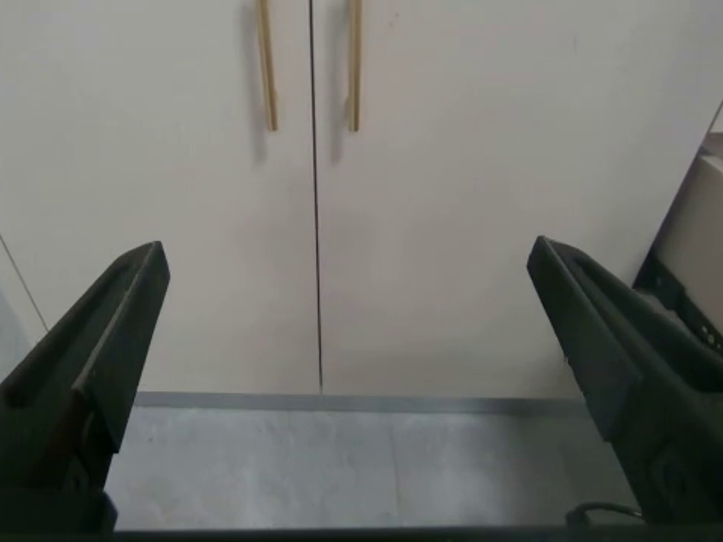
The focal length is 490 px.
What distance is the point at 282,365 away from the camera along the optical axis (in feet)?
2.292

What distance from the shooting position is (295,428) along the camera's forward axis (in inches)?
32.40

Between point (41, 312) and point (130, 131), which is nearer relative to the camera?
point (130, 131)

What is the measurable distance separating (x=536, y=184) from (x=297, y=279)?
28.5cm

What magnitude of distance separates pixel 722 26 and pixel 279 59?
1.224 feet

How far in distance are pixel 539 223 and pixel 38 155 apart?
53.5 cm

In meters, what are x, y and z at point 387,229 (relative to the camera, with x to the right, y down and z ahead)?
(0.028, -0.046, 0.560)

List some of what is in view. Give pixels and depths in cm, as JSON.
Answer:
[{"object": "cabinet doors", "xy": [437, 181], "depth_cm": 52.5}]

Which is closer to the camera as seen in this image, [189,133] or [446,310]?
[189,133]

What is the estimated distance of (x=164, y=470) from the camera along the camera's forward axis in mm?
756

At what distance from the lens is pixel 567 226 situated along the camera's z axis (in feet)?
1.860

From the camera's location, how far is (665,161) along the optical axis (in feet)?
1.707

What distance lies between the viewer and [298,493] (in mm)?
749

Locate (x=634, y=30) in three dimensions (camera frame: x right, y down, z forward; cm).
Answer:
(22.9, -20.3, 44.2)

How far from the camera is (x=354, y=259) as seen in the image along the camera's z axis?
0.586 meters

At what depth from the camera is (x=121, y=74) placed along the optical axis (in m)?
0.437

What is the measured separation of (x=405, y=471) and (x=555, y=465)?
23.2cm

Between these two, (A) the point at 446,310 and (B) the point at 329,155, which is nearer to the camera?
(B) the point at 329,155
